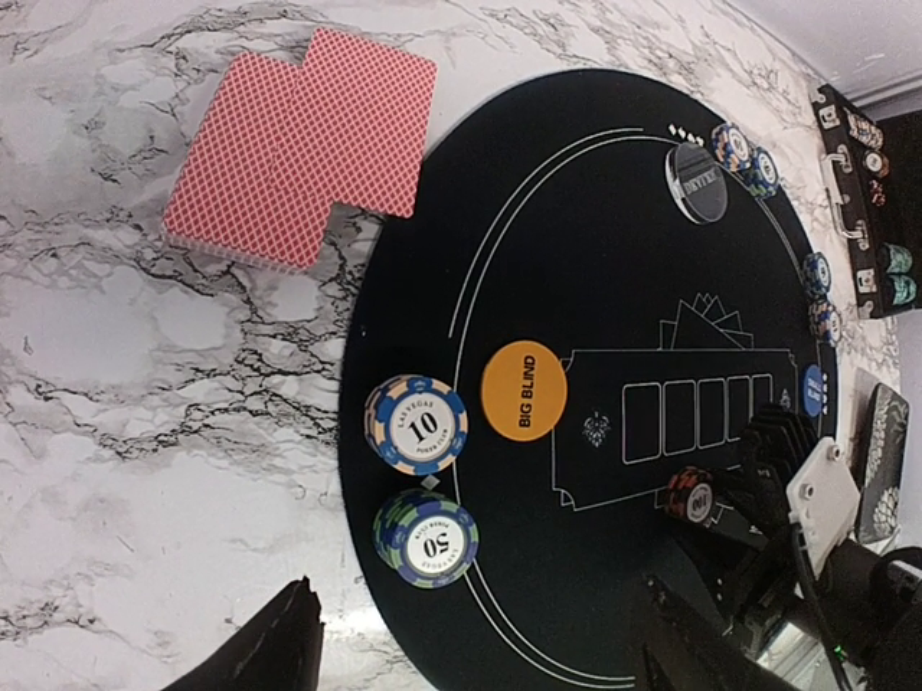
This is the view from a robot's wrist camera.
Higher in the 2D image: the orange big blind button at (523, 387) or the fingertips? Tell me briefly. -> In the 2D image, the orange big blind button at (523, 387) appears higher than the fingertips.
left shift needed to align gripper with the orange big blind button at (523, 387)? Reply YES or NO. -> NO
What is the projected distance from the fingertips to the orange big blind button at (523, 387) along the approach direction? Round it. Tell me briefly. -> Still 0.14m.
